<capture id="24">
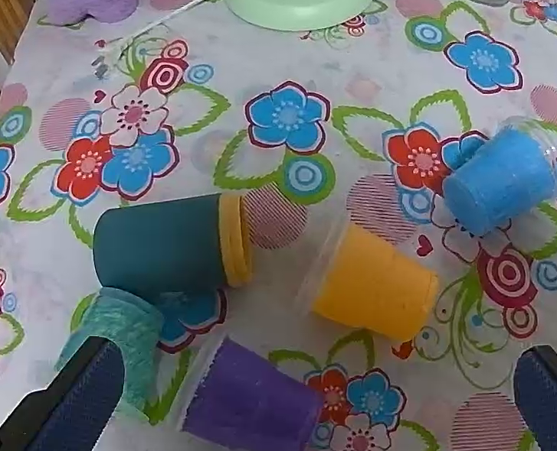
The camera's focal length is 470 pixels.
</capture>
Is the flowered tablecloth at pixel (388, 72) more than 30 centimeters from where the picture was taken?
Yes.
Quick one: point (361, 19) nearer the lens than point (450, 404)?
No.
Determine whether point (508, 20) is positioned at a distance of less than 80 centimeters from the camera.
Yes.
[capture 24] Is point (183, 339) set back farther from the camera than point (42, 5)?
No.
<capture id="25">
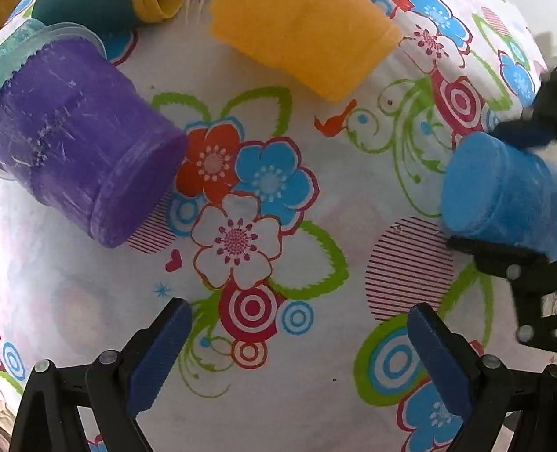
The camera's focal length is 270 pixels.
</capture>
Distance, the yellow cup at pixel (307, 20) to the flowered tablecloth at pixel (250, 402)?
Around 17.2 centimeters, point to point.
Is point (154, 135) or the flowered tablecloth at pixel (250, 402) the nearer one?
Point (154, 135) is closest.
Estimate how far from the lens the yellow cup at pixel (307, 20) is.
Its depth is about 8.1 centimeters.
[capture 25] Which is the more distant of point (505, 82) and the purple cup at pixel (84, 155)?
Point (505, 82), it's more distant.
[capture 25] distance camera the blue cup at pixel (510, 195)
Estimated at 8.6 centimeters.
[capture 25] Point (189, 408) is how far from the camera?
Estimated at 11.1 centimeters.
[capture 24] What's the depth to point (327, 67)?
It's 44.2 centimeters away.
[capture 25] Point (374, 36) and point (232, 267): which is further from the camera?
Point (232, 267), by depth.
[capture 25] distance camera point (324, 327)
Point (324, 327) sits about 12.2 centimeters away.
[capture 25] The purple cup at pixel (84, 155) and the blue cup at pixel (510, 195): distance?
Best guess: 16.4 centimeters.
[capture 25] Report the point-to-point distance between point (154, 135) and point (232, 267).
Straight line: 6.7 centimeters.
